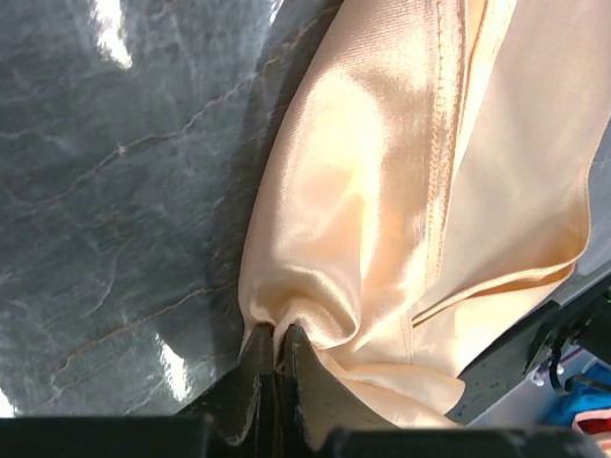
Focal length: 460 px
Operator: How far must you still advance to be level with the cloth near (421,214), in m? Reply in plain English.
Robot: The fingertips would come level with the cloth near (421,214) after a forward move of 0.043 m.
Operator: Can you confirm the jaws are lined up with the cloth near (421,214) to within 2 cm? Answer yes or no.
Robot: No
